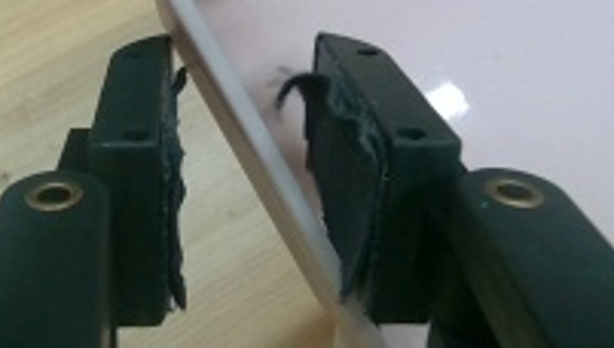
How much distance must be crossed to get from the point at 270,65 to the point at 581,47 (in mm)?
87

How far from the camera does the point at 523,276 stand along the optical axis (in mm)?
69

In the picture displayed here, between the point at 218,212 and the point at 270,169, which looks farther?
the point at 218,212

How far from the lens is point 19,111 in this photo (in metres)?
0.25

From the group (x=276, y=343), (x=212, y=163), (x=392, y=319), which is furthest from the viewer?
(x=212, y=163)

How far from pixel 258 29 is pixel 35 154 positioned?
0.13 metres

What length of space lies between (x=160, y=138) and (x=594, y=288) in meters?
0.05

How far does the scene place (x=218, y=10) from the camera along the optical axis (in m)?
0.16

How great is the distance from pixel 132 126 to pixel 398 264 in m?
0.04

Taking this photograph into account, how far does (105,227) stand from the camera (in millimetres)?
69

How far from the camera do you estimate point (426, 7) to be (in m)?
0.18

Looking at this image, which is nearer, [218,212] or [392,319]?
[392,319]

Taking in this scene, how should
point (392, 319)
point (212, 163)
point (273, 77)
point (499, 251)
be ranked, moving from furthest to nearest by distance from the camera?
point (212, 163)
point (273, 77)
point (392, 319)
point (499, 251)

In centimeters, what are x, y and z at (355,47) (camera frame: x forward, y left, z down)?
(11.6, -0.8, -2.2)

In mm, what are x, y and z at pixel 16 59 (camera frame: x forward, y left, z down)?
(260, 121, -48)

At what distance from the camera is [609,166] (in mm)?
186

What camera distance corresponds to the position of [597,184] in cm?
18.4

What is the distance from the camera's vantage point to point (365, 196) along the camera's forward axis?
9.3 centimetres

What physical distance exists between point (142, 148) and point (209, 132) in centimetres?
18.4

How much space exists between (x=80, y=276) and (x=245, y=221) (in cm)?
19.0

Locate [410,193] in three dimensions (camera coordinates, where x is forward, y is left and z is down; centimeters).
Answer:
(8.8, -1.3, 0.2)

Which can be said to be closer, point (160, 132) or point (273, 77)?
point (160, 132)

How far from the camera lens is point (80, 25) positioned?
272 mm
